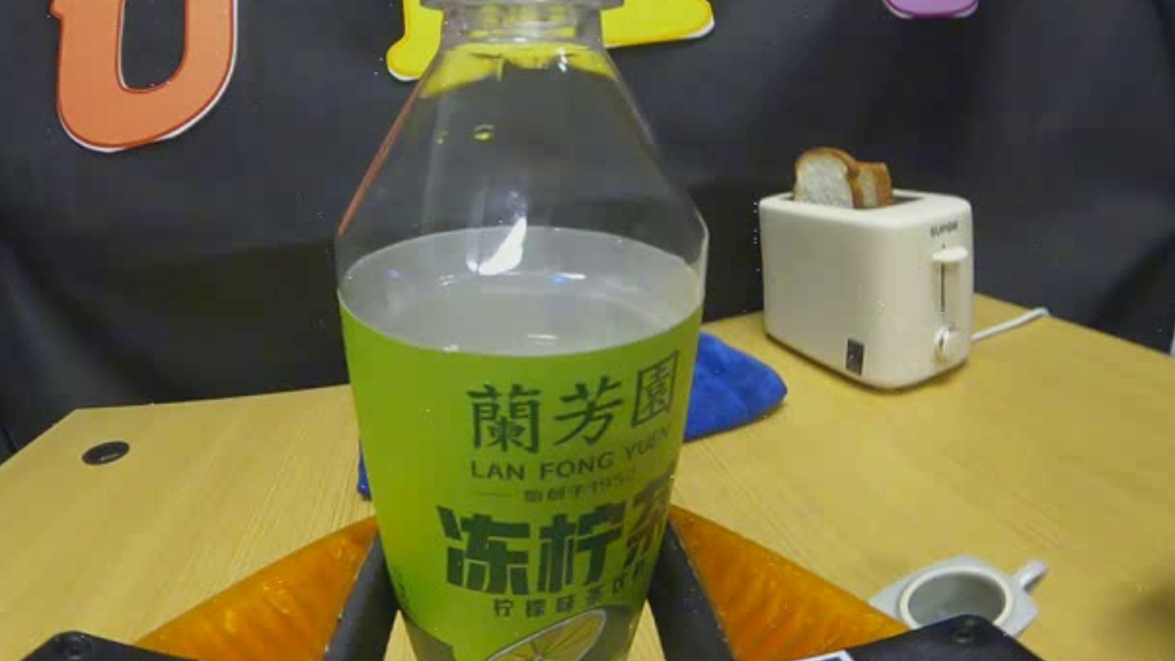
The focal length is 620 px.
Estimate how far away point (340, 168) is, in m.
0.606
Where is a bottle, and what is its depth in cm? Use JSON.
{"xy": [525, 236], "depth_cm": 8.2}
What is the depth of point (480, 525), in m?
0.088
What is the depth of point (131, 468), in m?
0.450
